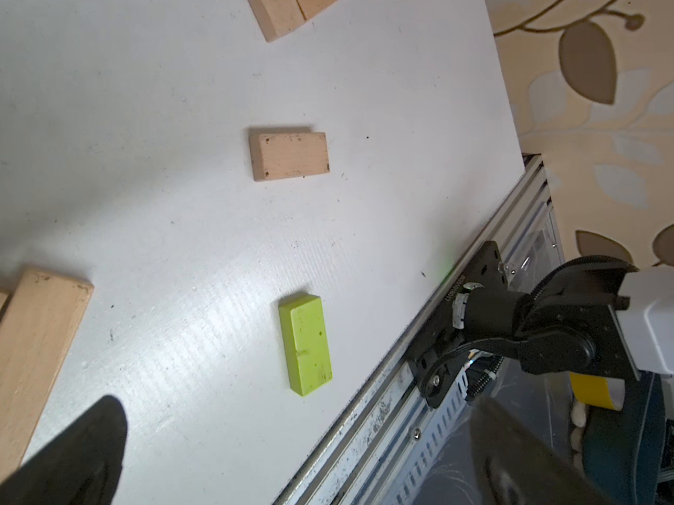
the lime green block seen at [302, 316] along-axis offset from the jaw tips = 126mm
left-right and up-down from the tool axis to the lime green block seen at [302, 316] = 3mm to the right, then 81mm down
